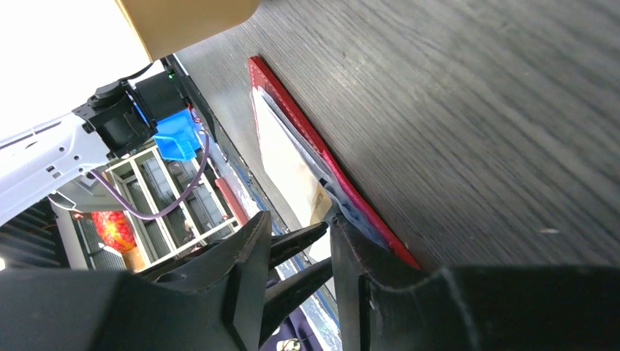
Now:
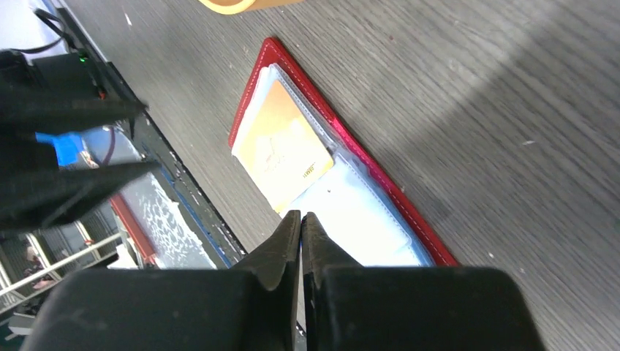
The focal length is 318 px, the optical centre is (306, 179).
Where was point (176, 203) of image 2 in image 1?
[255, 202]
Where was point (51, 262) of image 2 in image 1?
[200, 233]
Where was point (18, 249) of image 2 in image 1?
[179, 222]
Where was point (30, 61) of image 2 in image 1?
[134, 85]
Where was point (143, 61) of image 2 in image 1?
[202, 76]
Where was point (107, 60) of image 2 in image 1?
[187, 74]
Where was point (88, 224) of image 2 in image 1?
[224, 202]
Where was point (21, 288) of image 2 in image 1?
[182, 252]
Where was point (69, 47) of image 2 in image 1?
[165, 65]
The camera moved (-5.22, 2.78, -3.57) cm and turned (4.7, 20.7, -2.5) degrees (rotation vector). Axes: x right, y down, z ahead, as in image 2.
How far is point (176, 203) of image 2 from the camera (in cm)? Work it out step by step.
In image 1: (255, 202)
Lens distortion: small
With the camera's turn undone = (255, 202) rotated by (-4.7, -20.7, 2.5) degrees = (121, 228)
Shift in x = 121 - 176 = -55 px
Pixels from centre = 121 - 306 = -185 px
Depth = (focal length · move right - pixels from centre · move ahead) / shift = (318 · (-5.22) - (-185) · (-3.57)) / (-55) = (-1659.96 - 660.45) / (-55) = -2320.41 / (-55) = 42.2 cm
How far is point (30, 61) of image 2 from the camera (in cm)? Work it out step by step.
In image 1: (134, 85)
Lens distortion: small
With the camera's turn undone = (134, 85) rotated by (-4.7, -20.7, 2.5) degrees = (-47, 74)
Shift in x = -47 - 30 = -77 px
Pixels from centre = -47 - 306 = -353 px
Depth = (focal length · move right - pixels from centre · move ahead) / shift = (318 · (-5.22) - (-353) · (-3.57)) / (-77) = (-1659.96 - 1260.21) / (-77) = -2920.17 / (-77) = 37.9 cm
